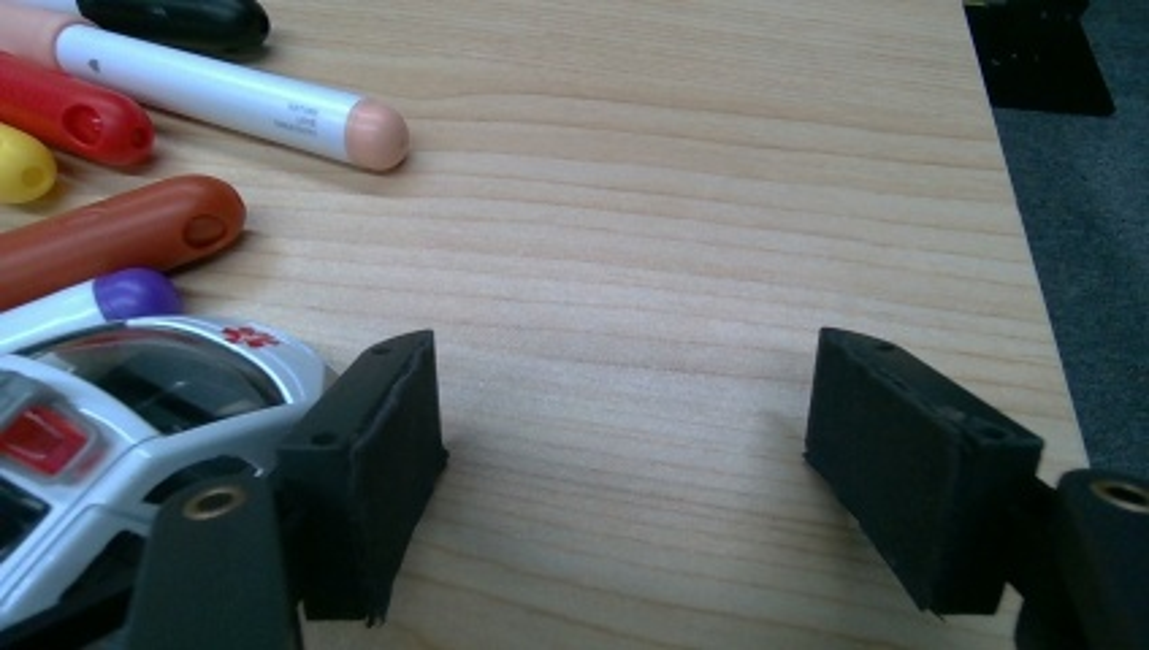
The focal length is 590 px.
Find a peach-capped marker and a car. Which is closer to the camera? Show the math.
Peach-capped marker: pixel (318, 117), depth ≈ 13.3 cm
Car: pixel (153, 402), depth ≈ 8.9 cm
Depths: 8.9 < 13.3
Closer: car
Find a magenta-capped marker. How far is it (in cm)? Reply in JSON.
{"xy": [126, 293], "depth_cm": 10.7}
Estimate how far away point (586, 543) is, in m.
0.100
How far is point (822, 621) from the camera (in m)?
0.094
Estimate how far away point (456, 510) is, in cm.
10.2
